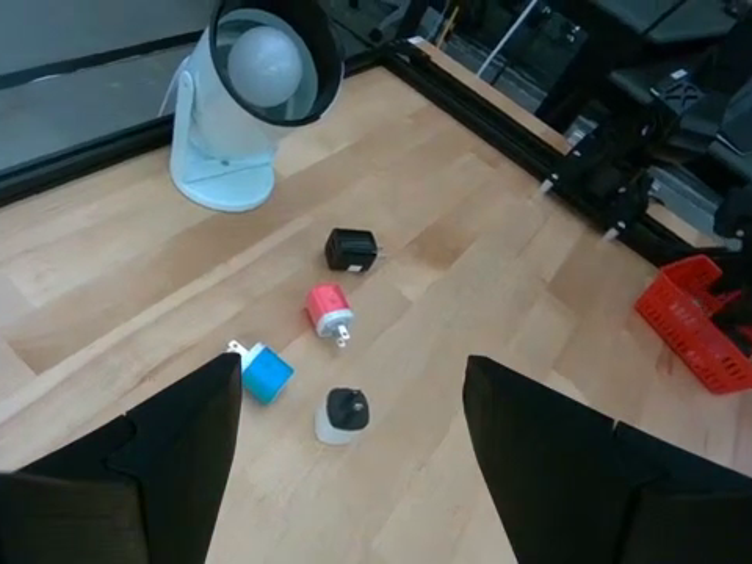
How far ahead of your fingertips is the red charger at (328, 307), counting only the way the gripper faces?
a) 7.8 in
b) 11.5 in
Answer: b
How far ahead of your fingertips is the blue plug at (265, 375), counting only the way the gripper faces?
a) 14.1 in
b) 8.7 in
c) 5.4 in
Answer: b
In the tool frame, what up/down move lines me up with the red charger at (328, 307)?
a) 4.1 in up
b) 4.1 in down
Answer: b
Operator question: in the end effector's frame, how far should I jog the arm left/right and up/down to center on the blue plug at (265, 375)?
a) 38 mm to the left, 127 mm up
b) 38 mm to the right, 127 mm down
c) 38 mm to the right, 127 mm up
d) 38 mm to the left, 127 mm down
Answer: d
